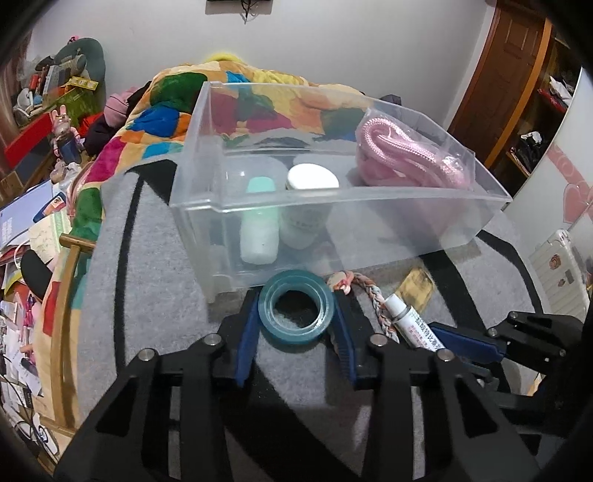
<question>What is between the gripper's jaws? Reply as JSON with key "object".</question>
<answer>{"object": "teal tape roll"}</answer>
<question>Compute the depth of the mint-capped white bottle at (259, 229) in camera coordinates. Answer in inches. Tell me briefly.</question>
<answer>It's roughly 3.4 inches from the lens.</answer>
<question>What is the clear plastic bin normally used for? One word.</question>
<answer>Storage</answer>
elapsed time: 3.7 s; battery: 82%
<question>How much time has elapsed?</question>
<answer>The elapsed time is 3.7 s.</answer>
<question>What depth would a depth sensor at the camera report for the white ointment tube at (413, 325)? Answer in inches. Tell me briefly.</question>
<answer>4.4 inches.</answer>
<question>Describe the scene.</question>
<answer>A clear plastic bin with two small bottles and a bundle of pink cord sits on a grey cloth with black stripes. In front of it are a black gripper with a teal ring-shaped roll between its jaws, a small white tube, a braided cord and a tan block. A colourful patchwork quilt, cluttered belongings and a brown door are in the background.</answer>
<question>Depth reading at the tan block at (417, 283)? Answer in inches. Tell me briefly.</question>
<answer>The tan block at (417, 283) sits about 5.5 inches away.</answer>
